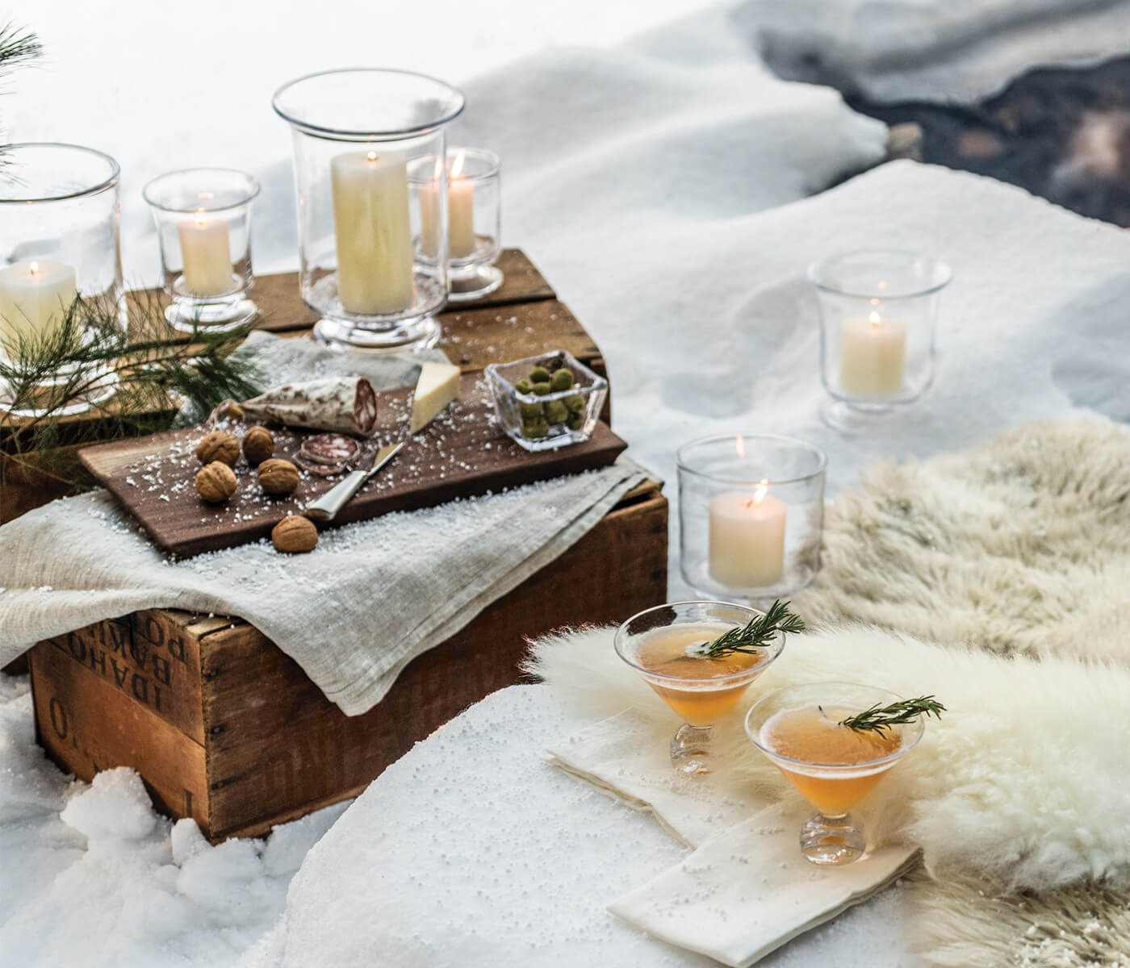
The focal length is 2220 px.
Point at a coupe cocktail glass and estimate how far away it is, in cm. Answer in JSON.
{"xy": [830, 757], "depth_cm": 136.2}
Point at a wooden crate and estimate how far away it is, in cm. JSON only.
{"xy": [278, 719], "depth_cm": 164.5}
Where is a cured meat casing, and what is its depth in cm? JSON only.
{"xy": [319, 406], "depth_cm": 180.4}
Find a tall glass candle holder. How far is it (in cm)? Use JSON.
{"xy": [372, 203], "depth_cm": 195.8}
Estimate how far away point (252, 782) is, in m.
1.651
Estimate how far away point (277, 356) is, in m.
1.975
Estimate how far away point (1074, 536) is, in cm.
203.7
